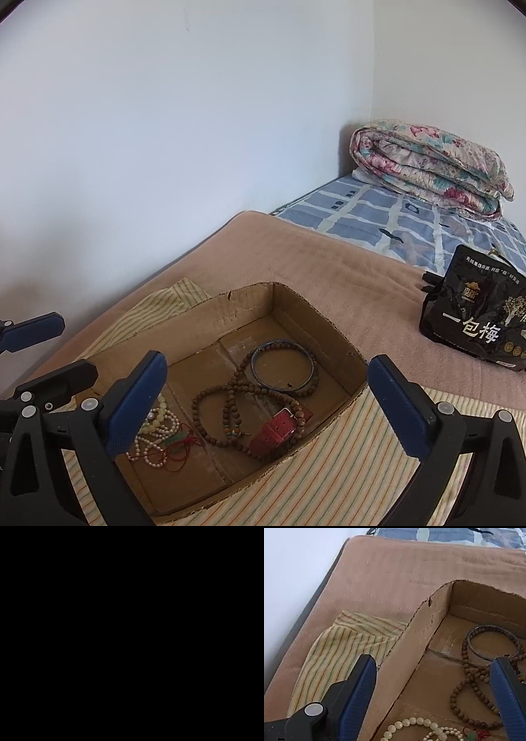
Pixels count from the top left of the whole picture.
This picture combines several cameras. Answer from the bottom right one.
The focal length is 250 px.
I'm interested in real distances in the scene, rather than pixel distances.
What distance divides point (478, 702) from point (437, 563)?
317 millimetres

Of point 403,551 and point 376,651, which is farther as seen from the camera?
point 403,551

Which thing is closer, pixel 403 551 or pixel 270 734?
pixel 270 734

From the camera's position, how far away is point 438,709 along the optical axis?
260mm

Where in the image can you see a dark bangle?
[492, 642]

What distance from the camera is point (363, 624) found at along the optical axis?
1.159 feet

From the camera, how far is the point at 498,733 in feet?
0.763

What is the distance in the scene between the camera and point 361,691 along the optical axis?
10.1 cm

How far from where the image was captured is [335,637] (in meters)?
0.338

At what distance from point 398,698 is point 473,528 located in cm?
58.1

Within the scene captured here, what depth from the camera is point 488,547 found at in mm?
541

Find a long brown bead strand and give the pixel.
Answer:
(472, 681)

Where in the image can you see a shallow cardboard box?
[426,621]

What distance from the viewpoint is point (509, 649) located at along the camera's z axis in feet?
1.019

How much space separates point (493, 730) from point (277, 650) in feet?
0.976

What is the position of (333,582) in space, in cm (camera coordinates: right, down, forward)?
(-11.3, -9.2, 44.2)

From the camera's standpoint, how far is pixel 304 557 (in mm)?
380

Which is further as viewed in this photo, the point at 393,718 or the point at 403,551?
the point at 403,551

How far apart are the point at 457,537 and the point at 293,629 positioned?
478 millimetres

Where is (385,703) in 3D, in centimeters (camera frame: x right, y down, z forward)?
(-1.1, 7.0, 24.6)
